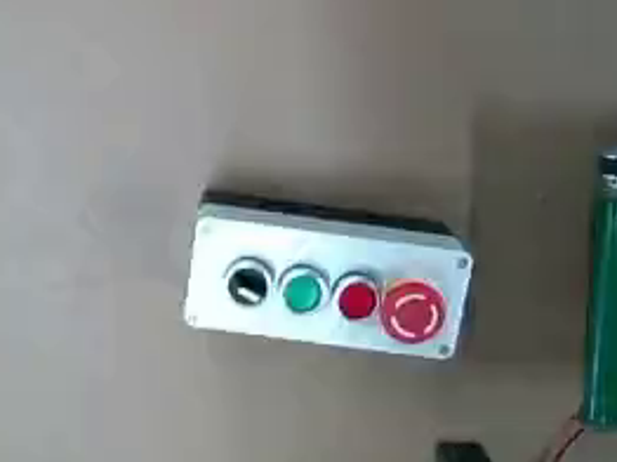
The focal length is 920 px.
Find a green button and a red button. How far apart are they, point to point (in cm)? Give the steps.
Green button: at (302, 288), depth ≈ 55.1 cm
Red button: at (413, 305), depth ≈ 54.1 cm
Offset in the image plane ≈ 6.5 cm
Depth offset = 55.1 - 54.1 = 1.0 cm
Distance = √(offset in the image plane² + depth offset²) = √(6.5² + 1.0²) = 6.6 cm
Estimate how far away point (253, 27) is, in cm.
59.4
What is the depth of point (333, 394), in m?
0.648
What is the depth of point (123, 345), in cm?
64.1
